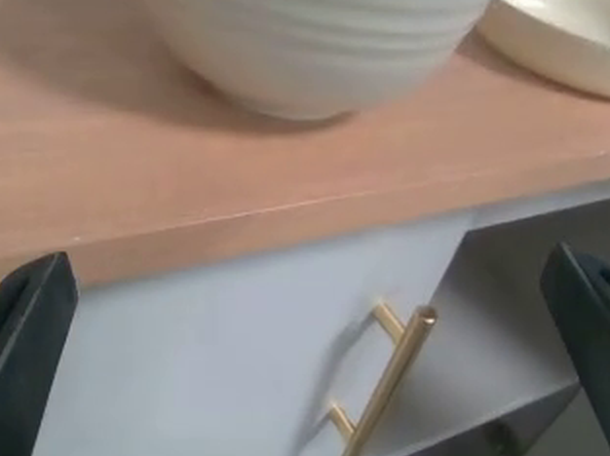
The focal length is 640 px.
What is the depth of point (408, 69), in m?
0.212
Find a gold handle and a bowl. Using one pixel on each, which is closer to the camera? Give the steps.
Gold handle: at (412, 332), depth ≈ 32.2 cm
Bowl: at (316, 24), depth ≈ 19.3 cm
Depths: 19.3 < 32.2
Closer: bowl
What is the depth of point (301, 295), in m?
0.282
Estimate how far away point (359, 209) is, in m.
0.219
